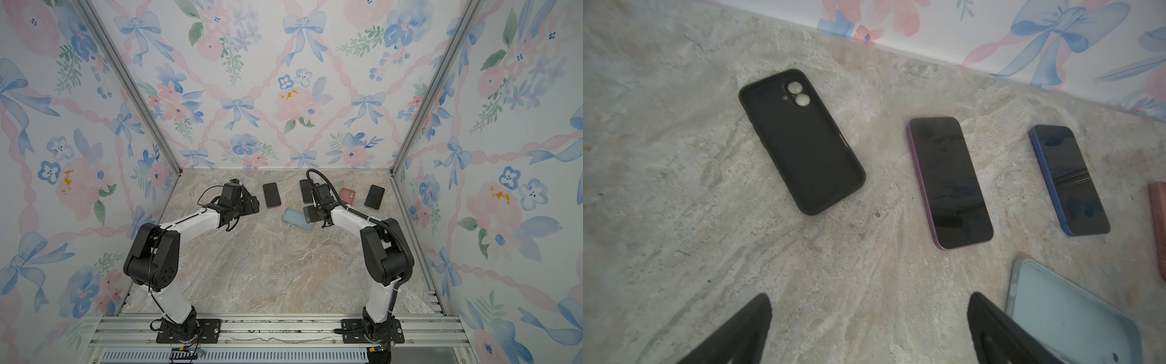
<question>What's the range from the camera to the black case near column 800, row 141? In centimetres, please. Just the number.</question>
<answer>21.3</answer>
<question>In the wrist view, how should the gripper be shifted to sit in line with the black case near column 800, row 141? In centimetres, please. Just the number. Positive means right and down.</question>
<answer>-6.9, -3.1</answer>
